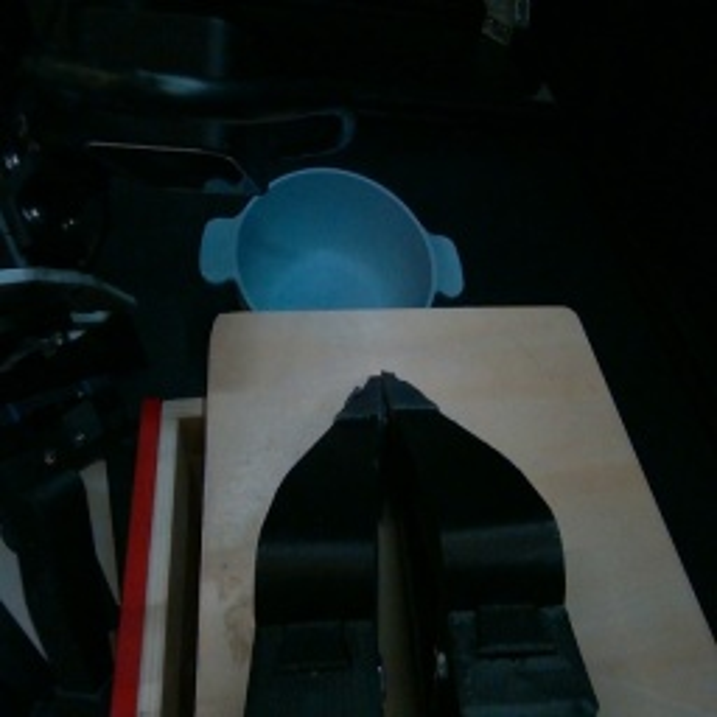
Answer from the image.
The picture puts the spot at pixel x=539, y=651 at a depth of 6.8 centimeters.
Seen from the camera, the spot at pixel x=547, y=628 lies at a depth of 7.0 centimeters.
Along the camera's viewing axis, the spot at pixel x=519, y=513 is 7.6 centimeters out.
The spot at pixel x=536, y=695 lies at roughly 6.4 centimeters from the camera.
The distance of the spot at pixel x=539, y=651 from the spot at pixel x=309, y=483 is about 4.5 centimeters.
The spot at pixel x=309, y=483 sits 8.7 centimeters from the camera.
